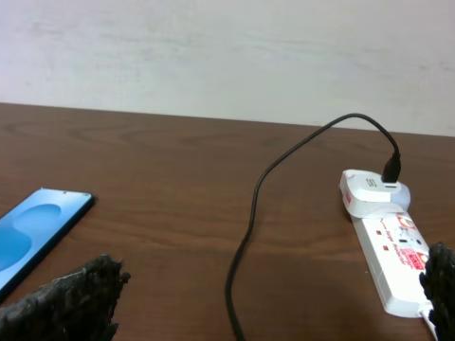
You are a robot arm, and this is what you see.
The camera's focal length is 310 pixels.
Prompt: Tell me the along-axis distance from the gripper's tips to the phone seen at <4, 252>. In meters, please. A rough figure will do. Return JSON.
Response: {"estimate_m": 0.15}

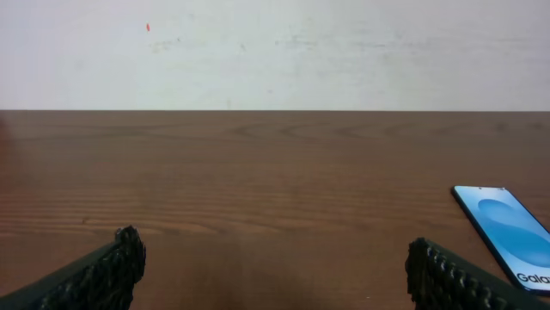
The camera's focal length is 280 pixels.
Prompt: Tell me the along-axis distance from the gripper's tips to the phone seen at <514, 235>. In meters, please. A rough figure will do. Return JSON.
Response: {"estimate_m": 0.17}

